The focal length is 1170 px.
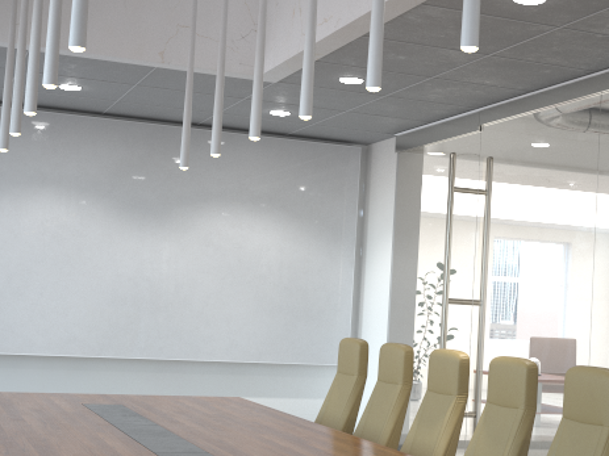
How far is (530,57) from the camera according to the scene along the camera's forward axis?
329 inches

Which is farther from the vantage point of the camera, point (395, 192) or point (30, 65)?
point (395, 192)

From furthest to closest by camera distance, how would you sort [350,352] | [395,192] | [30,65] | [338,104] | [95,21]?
[395,192], [338,104], [95,21], [350,352], [30,65]

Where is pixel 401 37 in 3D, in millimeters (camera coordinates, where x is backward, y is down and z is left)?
(-8045, -1317, -674)

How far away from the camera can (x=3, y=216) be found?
12.0 metres

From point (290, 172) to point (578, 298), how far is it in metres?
4.86

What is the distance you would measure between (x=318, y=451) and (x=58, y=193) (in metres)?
6.96

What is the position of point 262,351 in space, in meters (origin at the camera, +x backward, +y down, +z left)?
(-12.73, 1.34, 0.45)

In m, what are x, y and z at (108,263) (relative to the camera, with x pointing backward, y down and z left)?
(-12.26, 0.37, 2.01)

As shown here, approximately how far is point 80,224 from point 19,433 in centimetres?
629

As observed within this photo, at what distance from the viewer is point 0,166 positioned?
12.0 metres

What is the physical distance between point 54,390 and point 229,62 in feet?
14.6

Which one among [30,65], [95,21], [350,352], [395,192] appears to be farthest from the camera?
[395,192]

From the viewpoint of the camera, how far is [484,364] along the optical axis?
10143 millimetres

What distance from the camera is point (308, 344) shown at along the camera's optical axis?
12896 mm

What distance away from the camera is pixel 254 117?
7267 mm

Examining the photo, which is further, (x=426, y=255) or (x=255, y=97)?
(x=426, y=255)

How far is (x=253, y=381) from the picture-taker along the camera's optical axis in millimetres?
12894

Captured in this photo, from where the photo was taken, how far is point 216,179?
12.7 metres

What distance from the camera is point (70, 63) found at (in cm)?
984

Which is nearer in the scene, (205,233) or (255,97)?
(255,97)

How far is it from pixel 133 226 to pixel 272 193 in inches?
61.2

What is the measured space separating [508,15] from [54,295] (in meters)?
6.47
